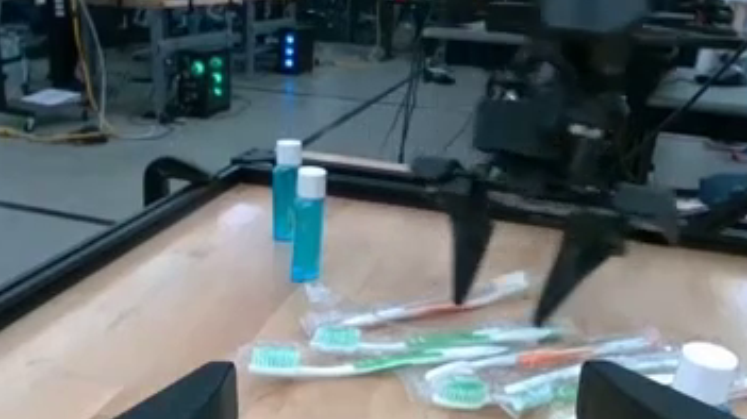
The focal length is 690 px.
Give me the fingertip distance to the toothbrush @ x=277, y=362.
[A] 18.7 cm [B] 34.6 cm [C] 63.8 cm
B
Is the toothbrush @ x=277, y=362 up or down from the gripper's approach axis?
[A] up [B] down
B
